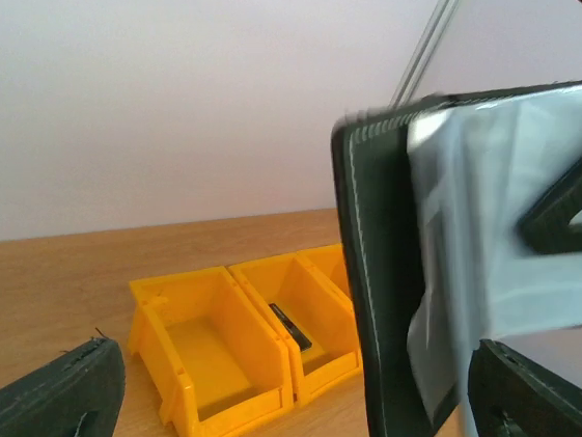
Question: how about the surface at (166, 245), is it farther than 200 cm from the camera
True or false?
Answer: false

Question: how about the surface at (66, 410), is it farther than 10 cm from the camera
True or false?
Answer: false

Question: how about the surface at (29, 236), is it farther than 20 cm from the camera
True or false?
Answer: true

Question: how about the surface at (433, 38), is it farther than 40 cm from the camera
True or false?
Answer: true

